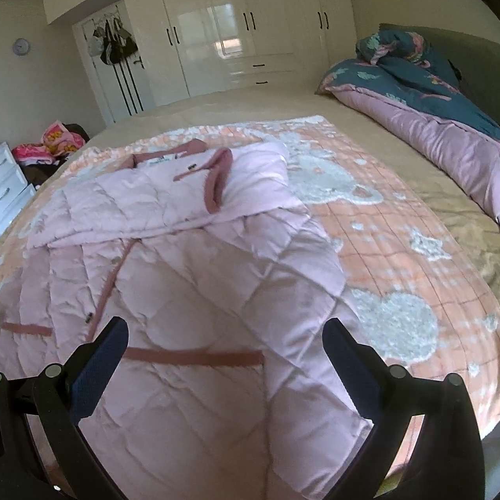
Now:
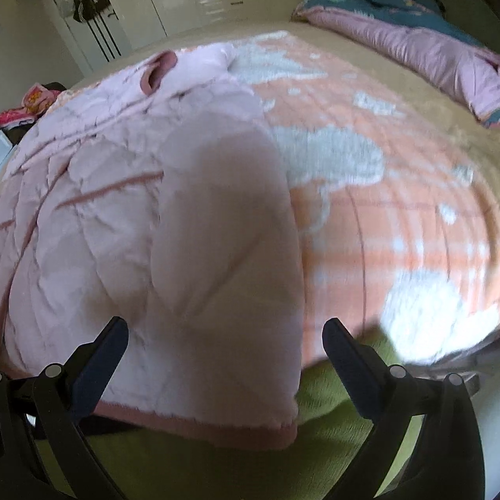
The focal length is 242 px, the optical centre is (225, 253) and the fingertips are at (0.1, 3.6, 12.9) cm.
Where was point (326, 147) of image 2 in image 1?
[396, 319]
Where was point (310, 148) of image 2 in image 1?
[384, 322]
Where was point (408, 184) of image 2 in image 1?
[452, 353]
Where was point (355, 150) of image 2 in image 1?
[417, 320]
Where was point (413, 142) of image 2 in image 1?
[457, 295]
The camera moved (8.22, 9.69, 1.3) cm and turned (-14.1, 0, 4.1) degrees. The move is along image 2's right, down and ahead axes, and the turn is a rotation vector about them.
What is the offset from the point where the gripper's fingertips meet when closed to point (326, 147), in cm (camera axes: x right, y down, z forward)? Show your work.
Match in image 1: (396, 319)
Lens distortion: too large to triangulate
Depth ≈ 18.2 cm
Right of the camera ≈ 8.7 cm
Down from the camera ≈ -9.2 cm
From the fingertips = (right, down, depth) - fingertips = (8.7, -9.2, 18.2) - (0.1, 3.6, 12.9) = (8.6, -12.8, 5.3) cm
Between the fingers? no
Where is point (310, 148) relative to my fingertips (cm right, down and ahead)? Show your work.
Match in image 1: (384, 322)
Lens distortion: too large to triangulate
Depth ≈ 18.5 cm
Right of the camera ≈ 7.3 cm
Down from the camera ≈ -9.1 cm
From the fingertips = (right, down, depth) - fingertips = (7.3, -9.1, 18.5) - (0.1, 3.6, 12.9) = (7.2, -12.7, 5.6) cm
Between the fingers? no
